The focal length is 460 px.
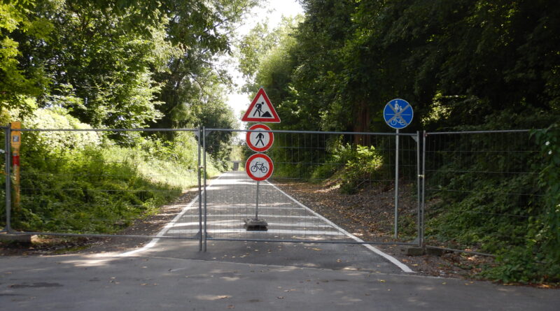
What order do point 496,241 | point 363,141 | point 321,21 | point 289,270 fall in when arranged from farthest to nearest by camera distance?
1. point 363,141
2. point 321,21
3. point 496,241
4. point 289,270

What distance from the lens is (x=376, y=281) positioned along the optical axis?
6.00 metres

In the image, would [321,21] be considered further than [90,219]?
Yes

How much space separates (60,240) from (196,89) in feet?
98.9

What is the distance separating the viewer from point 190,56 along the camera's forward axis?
1329 inches

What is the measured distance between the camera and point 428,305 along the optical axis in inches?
199

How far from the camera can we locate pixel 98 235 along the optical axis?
822cm

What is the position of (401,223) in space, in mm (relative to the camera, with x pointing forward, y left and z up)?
(11367, -3018, -1704)

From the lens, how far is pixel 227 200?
16500 mm

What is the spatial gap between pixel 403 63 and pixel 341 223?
5426 mm

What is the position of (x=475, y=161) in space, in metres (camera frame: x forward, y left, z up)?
(9.58, -4.10, -0.12)

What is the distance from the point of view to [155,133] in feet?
118

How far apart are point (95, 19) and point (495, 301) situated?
77.2 feet

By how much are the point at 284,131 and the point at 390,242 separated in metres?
2.71

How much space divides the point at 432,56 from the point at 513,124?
3.27 meters

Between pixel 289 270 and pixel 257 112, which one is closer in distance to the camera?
pixel 289 270

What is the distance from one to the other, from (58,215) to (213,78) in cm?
2831

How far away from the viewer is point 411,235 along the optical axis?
10.0m

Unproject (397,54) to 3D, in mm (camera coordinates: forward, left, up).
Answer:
(14664, -3758, 3231)

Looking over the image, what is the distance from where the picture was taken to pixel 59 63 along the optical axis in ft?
75.6

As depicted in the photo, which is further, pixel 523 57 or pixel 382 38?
pixel 382 38

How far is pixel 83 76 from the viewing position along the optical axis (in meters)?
23.5

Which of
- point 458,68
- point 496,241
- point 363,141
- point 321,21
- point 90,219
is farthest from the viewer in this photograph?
point 363,141
